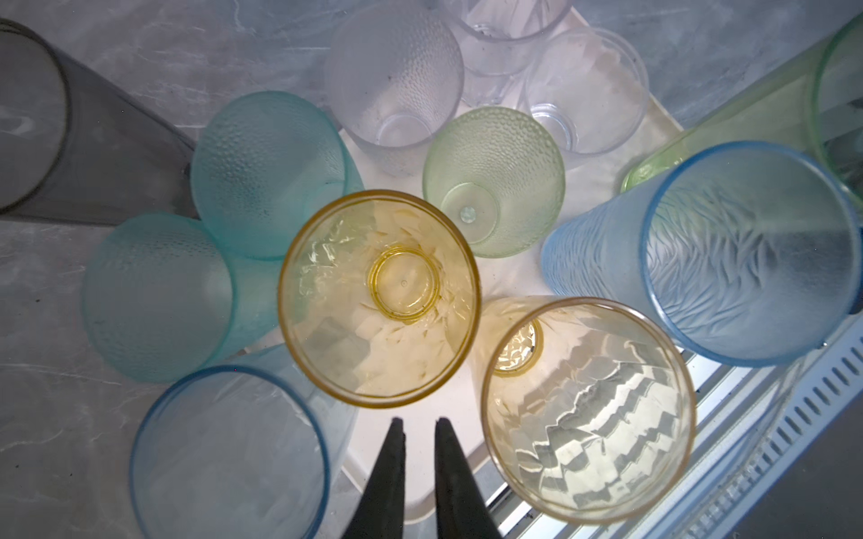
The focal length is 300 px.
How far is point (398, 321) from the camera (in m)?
0.254
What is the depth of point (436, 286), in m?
0.258
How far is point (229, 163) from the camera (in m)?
0.150
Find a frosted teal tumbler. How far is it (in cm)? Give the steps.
Pixel: (178, 302)
Edges: (138, 380), (212, 237)
Size in the image = √((212 − 138)² + (380 − 237)²) = 161 px
True size ≈ 7.7 cm
Depth = focal length × true size / size in the image = 300 × 7.7 / 161 = 14.3 cm
